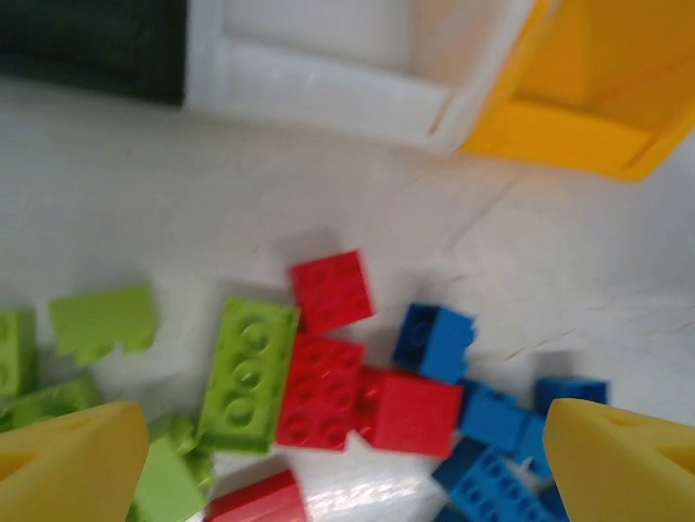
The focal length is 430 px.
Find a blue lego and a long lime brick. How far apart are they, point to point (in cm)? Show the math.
Blue lego: pixel (436, 337), depth ≈ 19.0 cm
Long lime brick: pixel (240, 413), depth ≈ 18.2 cm
Gap across the image ≈ 9.1 cm
Depth gap = 19.0 - 18.2 = 0.8 cm
Distance = √(gap across the image² + depth gap²) = √(9.1² + 0.8²) = 9.1 cm
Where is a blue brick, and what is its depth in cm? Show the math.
Position in the image: (493, 419)
Edge pixels: (479, 441), (499, 393)
Size in the image = √((499 - 479)² + (441 - 393)²) = 52 px
Actual size ≈ 2.5 cm
Depth = focal length × actual size / size in the image = 430 × 2.5 / 52 = 20.7 cm
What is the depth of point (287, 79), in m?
0.165
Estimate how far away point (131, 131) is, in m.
0.185
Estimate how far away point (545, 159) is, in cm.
21.6
